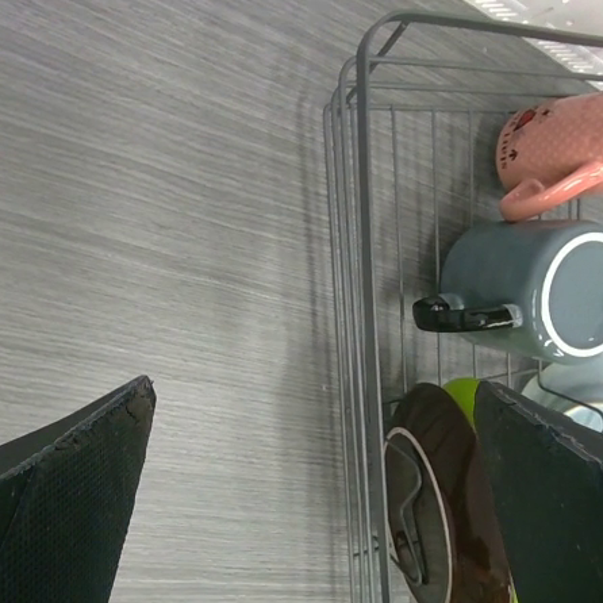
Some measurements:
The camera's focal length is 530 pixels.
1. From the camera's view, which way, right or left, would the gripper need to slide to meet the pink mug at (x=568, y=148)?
right
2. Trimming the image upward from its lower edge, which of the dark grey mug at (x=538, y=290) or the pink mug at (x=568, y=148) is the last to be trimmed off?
the pink mug
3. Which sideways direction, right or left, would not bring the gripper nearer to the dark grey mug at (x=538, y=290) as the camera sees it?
left
